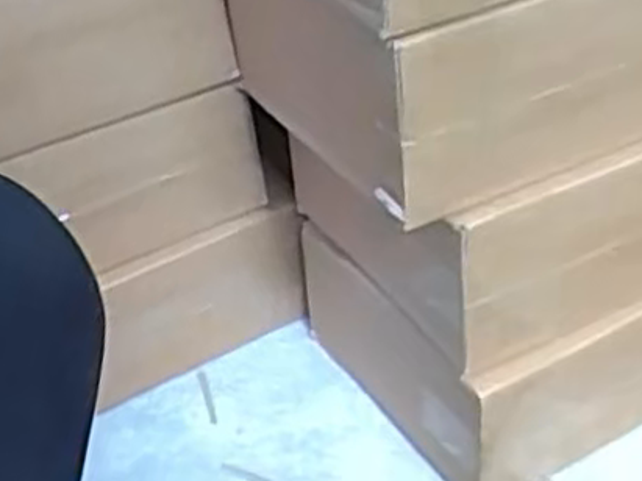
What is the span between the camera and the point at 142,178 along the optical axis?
0.786 metres

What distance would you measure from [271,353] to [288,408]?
0.229 feet

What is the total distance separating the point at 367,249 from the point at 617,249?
0.163 m

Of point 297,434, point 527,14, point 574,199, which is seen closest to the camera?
point 527,14

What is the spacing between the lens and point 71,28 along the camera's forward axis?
0.683 m

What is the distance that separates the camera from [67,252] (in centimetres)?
42.4

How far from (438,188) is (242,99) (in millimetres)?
220

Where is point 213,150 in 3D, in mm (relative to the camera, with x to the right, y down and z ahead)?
(-82, -68, 800)

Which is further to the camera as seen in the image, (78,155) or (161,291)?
(161,291)

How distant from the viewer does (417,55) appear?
563 millimetres

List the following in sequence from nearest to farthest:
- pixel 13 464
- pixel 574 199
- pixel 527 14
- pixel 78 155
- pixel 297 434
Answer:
pixel 13 464
pixel 527 14
pixel 574 199
pixel 78 155
pixel 297 434

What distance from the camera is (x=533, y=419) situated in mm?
778

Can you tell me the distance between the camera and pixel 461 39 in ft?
1.858

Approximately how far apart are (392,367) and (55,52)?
339mm

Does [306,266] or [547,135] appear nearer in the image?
[547,135]

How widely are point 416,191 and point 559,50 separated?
11.3cm

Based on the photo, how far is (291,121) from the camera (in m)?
0.712

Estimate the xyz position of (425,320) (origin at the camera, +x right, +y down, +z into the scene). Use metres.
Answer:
(0.068, 0.053, 0.707)

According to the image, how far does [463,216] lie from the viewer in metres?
0.636

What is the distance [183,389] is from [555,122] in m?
0.416

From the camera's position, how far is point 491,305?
674 millimetres

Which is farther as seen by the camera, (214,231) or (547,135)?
(214,231)

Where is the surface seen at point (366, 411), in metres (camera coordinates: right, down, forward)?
(0.035, 0.135, 0.851)
